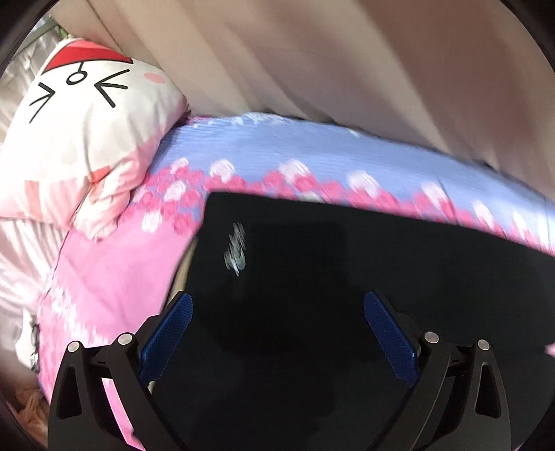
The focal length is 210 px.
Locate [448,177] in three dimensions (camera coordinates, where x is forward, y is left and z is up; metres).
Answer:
(0.241, -0.256, 0.084)

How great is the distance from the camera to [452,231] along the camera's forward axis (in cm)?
18.4

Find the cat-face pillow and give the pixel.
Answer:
(80, 138)

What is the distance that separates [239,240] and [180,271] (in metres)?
0.080

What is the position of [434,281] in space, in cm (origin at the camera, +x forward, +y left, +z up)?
(16.2, -14.9, -4.6)

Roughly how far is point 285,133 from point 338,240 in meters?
0.206

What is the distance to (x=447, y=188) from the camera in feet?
0.766

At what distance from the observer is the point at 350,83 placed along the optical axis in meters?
0.209

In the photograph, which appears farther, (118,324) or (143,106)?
(143,106)

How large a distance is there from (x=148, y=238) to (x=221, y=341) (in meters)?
0.178

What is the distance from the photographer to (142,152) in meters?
0.278

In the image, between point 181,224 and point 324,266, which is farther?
point 181,224

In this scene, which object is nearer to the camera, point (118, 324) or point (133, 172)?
point (118, 324)

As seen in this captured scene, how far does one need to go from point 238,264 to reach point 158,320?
0.434ft

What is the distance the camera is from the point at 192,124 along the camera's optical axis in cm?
36.6

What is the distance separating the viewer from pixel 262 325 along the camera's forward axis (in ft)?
0.585

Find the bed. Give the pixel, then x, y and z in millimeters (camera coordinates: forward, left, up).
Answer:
(114,277), at (236, 234, -64)

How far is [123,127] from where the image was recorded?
23.1 cm

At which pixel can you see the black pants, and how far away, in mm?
(347,295), 177 mm

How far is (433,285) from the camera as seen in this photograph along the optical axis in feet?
0.527
